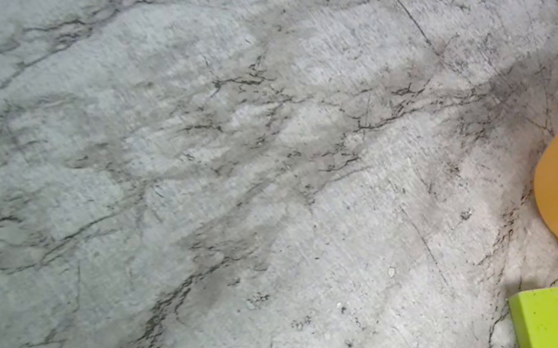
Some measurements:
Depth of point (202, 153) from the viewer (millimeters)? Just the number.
280

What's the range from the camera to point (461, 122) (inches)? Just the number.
11.7

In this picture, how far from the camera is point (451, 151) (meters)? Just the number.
0.287

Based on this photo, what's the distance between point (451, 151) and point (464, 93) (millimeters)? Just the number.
47

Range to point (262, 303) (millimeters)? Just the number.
242

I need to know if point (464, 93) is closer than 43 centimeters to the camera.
yes

